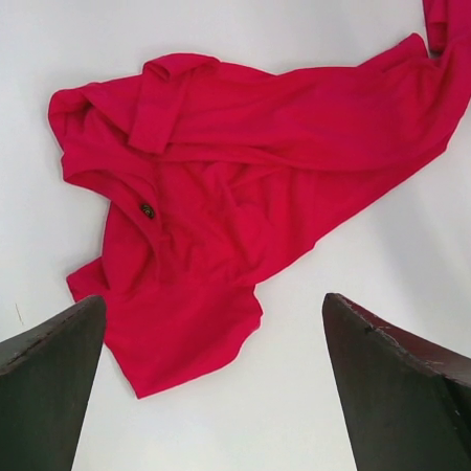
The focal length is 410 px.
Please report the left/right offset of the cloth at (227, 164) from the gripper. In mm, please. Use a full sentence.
The TCP must translate sideways to align with the cloth at (227, 164), by 14 millimetres to the right.
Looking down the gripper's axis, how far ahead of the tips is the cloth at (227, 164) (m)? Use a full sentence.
Looking down the gripper's axis, the fingertips are behind the cloth at (227, 164) by 0.303 metres.
